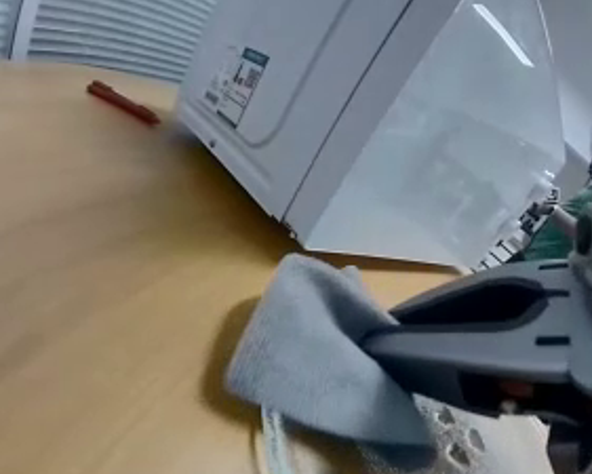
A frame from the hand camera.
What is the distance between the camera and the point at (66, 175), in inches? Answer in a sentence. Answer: From the viewpoint of this photo, the point at (66, 175) is 8.2 inches away.
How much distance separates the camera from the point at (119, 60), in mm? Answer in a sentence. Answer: The estimated depth of the point at (119, 60) from the camera is 679 millimeters.
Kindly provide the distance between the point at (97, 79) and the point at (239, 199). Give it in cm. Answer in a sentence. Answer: Measured point to point, the point at (97, 79) and the point at (239, 199) are 41.5 centimeters apart.
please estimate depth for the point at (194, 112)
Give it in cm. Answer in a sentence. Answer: The estimated depth of the point at (194, 112) from the camera is 35.0 centimeters.
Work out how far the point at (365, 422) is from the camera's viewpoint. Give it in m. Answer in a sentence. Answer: The depth of the point at (365, 422) is 0.118 meters.
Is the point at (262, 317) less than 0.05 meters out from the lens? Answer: No
